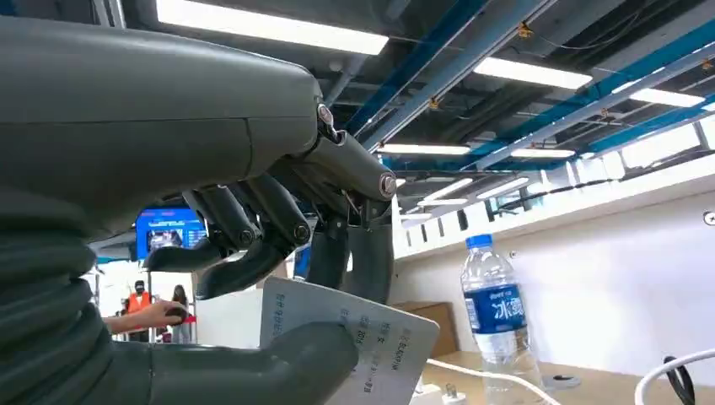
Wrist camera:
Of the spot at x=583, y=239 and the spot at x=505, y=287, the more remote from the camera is the spot at x=583, y=239.
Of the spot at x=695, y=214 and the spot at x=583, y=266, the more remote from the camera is the spot at x=583, y=266.
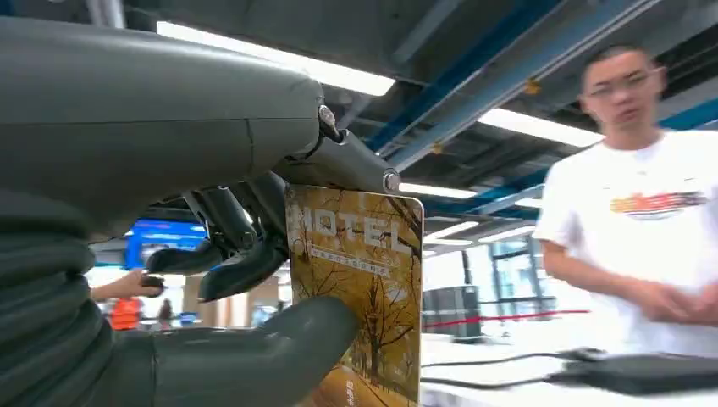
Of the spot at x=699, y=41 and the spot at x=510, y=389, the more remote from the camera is the spot at x=699, y=41.
